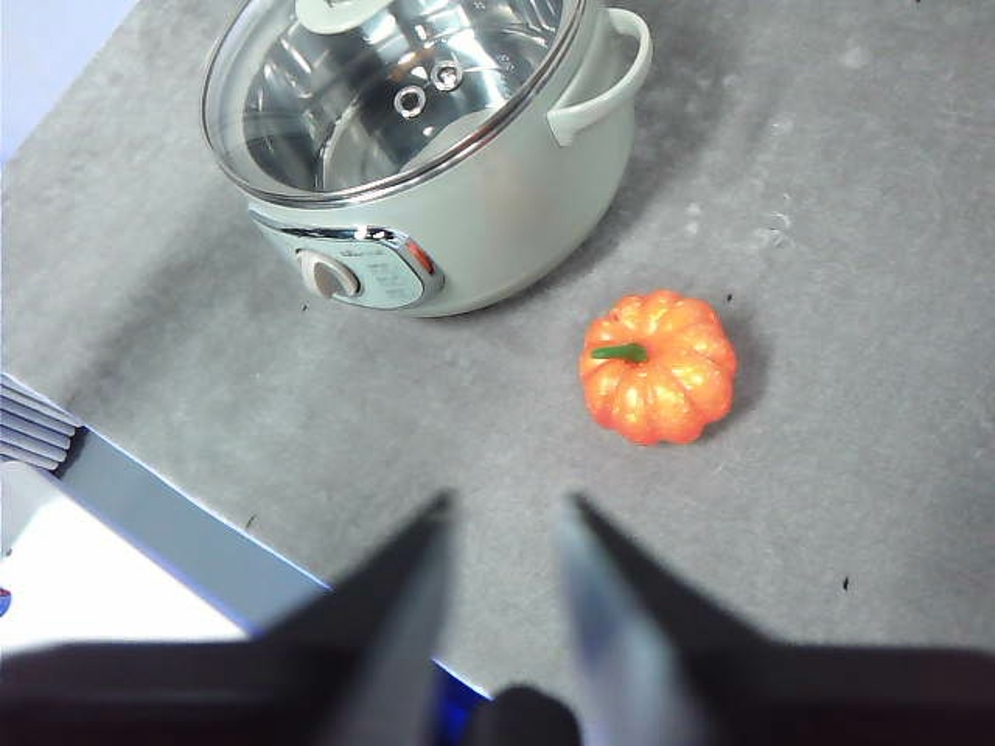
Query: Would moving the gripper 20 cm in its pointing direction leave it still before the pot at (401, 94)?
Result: Yes.
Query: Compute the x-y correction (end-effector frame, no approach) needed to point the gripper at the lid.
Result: Left: 12.0 cm, up: 7.1 cm.
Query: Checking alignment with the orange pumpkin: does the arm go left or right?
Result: Right.
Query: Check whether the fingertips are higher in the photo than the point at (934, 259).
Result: No.
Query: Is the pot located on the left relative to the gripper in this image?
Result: Yes.
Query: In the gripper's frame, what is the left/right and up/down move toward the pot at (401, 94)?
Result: Left: 7.7 cm, up: 7.5 cm.
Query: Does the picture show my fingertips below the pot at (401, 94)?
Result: Yes.
